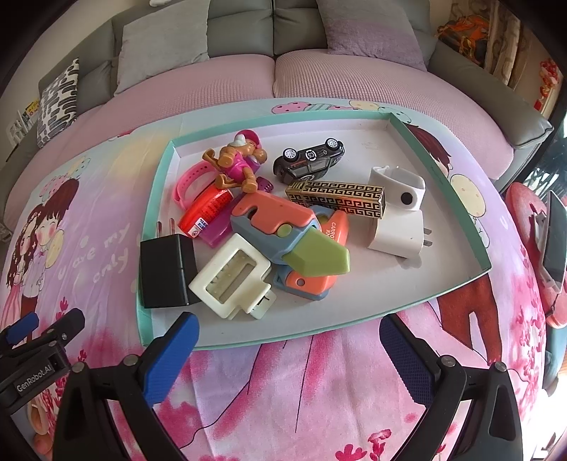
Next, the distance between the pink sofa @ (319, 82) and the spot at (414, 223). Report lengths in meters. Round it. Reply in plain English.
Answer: distance from the pink sofa @ (319, 82) to the spot at (414, 223) is roughly 0.40 m
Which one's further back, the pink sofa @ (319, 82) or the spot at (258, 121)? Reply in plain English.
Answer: Between the spot at (258, 121) and the pink sofa @ (319, 82), the one that lies farther from the camera is the pink sofa @ (319, 82).
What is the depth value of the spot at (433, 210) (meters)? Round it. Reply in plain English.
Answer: The range from the camera to the spot at (433, 210) is 0.19 m.
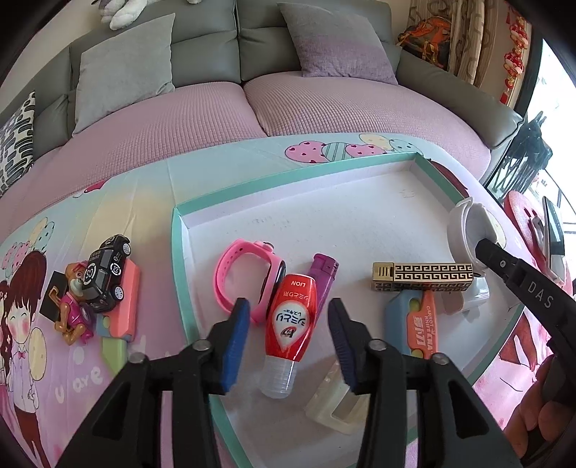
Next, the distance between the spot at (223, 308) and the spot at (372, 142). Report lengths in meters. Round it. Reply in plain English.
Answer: distance from the spot at (223, 308) to the spot at (372, 142) is roughly 0.31 m
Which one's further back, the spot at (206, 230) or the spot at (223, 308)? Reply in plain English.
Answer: Between the spot at (223, 308) and the spot at (206, 230), the one that lies farther from the camera is the spot at (206, 230).
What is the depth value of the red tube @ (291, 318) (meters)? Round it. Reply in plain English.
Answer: The range from the camera to the red tube @ (291, 318) is 0.12 m.
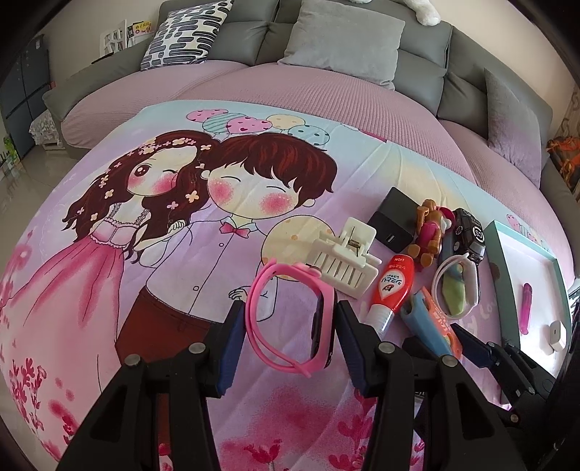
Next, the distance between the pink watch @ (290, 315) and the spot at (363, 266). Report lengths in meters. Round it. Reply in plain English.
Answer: distance from the pink watch @ (290, 315) to the spot at (363, 266) is roughly 0.06 m
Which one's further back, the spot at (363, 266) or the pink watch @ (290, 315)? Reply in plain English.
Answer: Between the pink watch @ (290, 315) and the spot at (363, 266), the one that lies farther from the camera is the pink watch @ (290, 315).
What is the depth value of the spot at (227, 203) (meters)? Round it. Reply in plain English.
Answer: The range from the camera to the spot at (227, 203) is 0.20 m.
